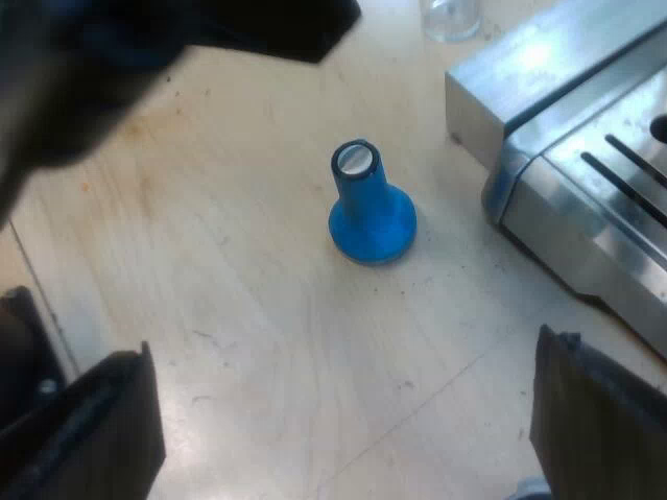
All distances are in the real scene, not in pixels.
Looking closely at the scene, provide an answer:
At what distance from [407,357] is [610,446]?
0.249 metres

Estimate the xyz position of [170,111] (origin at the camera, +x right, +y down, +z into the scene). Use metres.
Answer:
(-0.113, -0.096, 0.449)

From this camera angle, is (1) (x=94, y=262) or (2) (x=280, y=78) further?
(2) (x=280, y=78)

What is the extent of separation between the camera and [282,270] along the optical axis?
371mm

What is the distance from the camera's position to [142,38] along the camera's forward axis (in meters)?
0.150

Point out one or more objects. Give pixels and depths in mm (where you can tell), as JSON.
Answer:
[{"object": "glass", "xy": [452, 18]}, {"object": "tamper", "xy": [371, 208], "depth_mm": 326}]

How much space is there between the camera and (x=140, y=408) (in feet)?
0.320

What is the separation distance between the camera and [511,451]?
0.301 m

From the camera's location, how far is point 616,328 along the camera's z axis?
319mm

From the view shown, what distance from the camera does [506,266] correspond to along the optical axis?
34.6 centimetres

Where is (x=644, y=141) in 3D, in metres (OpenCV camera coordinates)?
(0.147, -0.051, 0.303)

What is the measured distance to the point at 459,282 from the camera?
34.7 centimetres

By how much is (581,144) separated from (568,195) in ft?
0.095

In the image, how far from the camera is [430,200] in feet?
1.231

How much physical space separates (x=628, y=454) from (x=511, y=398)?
24.2 cm

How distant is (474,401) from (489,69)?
6.97 inches

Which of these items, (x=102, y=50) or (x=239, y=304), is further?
(x=239, y=304)

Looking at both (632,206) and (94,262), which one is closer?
(632,206)
